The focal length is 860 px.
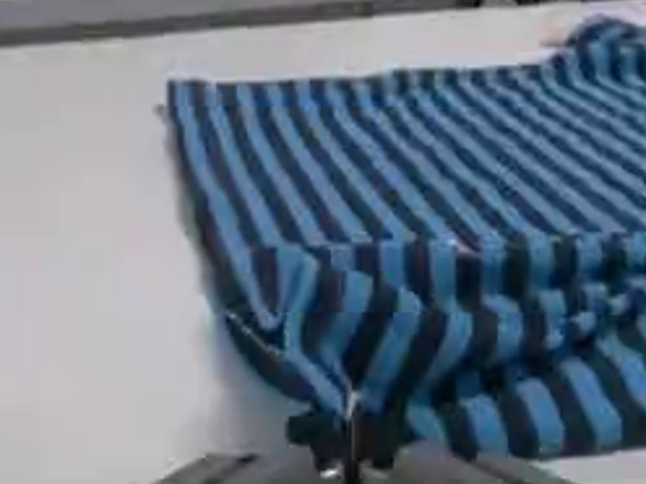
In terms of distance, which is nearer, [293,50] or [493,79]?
[493,79]

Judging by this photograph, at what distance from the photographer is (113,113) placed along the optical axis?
47.6 cm

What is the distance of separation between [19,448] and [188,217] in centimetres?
14.4

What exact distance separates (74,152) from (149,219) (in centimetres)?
9.2

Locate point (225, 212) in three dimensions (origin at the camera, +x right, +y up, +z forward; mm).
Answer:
(-40, 12, 350)

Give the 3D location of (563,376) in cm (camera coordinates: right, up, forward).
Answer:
(7.1, -3.9, 25.7)

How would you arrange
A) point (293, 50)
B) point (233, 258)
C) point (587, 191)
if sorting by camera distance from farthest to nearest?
1. point (293, 50)
2. point (587, 191)
3. point (233, 258)

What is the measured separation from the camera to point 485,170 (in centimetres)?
39.3

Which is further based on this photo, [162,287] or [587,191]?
[587,191]

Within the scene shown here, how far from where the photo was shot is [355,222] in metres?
0.347

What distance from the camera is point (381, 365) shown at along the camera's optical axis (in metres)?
0.250

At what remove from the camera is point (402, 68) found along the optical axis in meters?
0.487

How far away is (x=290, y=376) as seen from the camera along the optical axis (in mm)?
250

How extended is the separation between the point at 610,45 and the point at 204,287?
0.323 metres

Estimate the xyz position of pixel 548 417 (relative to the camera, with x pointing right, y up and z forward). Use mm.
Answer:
(61, -48, 239)

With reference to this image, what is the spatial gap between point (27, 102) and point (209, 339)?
0.888 ft

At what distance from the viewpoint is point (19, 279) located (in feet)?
1.047

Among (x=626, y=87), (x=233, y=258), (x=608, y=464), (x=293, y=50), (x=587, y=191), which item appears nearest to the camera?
(x=608, y=464)

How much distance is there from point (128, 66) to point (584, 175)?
302 millimetres

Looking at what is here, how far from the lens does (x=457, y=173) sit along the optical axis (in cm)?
39.0

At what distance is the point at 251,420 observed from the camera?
24.9 cm

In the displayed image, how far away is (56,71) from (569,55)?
0.318 m
